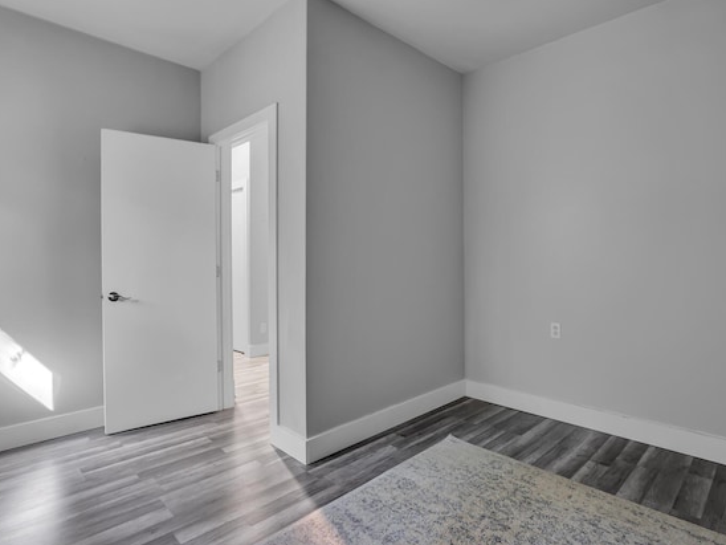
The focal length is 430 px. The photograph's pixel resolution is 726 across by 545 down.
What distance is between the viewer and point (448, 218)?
12.1ft

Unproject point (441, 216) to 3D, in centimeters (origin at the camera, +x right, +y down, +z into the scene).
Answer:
(66, -47, 361)

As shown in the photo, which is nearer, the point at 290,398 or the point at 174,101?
the point at 290,398

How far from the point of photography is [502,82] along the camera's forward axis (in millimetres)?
3540

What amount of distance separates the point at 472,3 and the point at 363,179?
4.22 ft

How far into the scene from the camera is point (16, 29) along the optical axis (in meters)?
2.73

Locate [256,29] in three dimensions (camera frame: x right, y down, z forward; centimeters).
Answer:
(-75, -169, 295)

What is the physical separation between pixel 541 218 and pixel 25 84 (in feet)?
12.3

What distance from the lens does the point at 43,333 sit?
284 centimetres

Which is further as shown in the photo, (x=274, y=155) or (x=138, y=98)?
(x=138, y=98)

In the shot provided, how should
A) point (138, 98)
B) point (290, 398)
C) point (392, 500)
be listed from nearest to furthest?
point (392, 500), point (290, 398), point (138, 98)

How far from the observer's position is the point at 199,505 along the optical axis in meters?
2.07

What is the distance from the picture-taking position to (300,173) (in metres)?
2.59

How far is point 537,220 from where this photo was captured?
337cm

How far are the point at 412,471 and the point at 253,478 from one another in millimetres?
891

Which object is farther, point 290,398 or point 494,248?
point 494,248

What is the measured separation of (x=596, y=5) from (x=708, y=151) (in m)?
1.15

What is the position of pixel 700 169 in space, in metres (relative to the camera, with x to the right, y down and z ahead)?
(2.05, -0.63, 2.66)

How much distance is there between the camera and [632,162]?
9.53 feet

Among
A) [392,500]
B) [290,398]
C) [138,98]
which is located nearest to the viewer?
[392,500]

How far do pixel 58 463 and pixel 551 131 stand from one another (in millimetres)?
4012

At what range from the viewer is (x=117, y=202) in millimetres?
2970

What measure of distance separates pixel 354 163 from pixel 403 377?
63.4 inches
